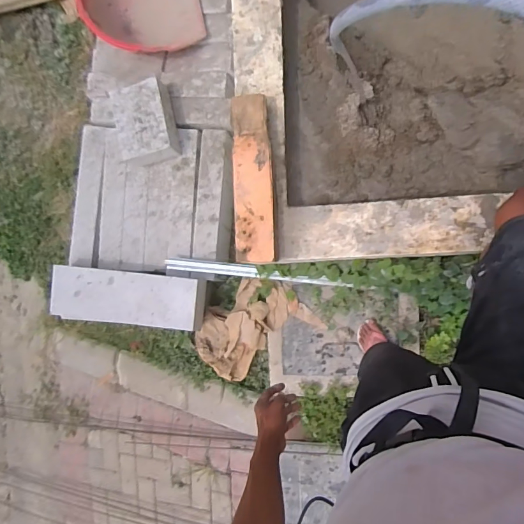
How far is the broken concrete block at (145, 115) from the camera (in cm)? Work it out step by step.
Edge pixels: (135, 83), (153, 163)
Actual span ≈ 31.4 cm
Apparent span = √((153 − 135)² + (163 − 83)²) = 82 px
Focal length ≈ 380 px
Depth = focal length × actual span ÷ apparent span = 380 × 31.4 ÷ 82 = 145.5 cm
